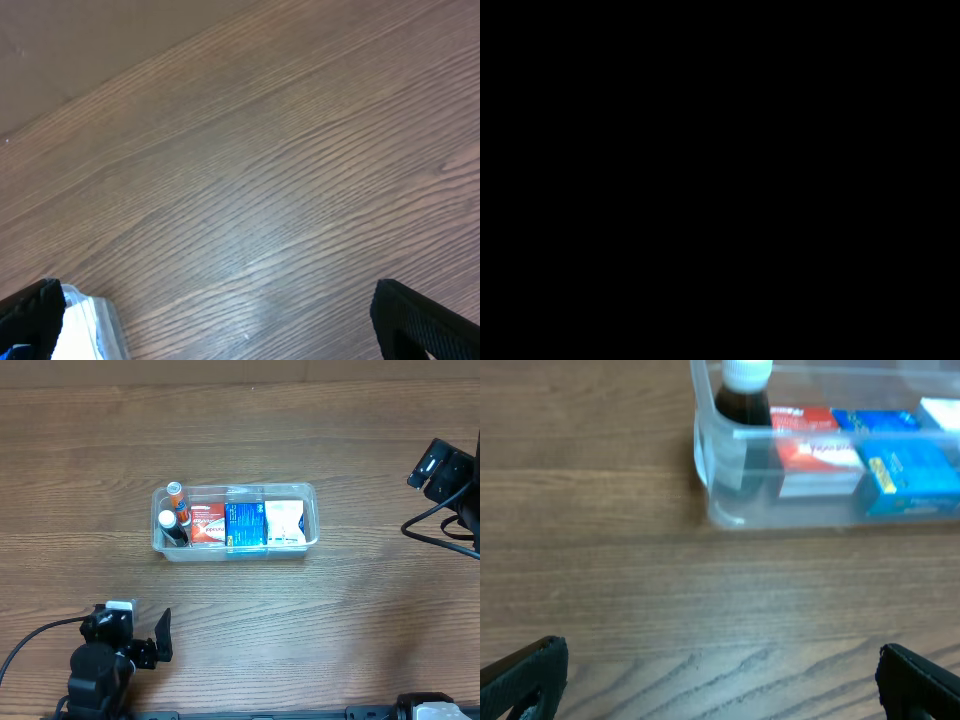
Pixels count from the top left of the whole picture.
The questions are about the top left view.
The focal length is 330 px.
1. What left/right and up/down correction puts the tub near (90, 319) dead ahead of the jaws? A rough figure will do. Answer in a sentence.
The alignment correction needed for the tub near (90, 319) in the end effector's frame is 140 mm left and 226 mm down.
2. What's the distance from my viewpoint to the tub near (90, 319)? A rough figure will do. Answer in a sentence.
Seen from the camera, the tub near (90, 319) lies at a depth of 366 mm.
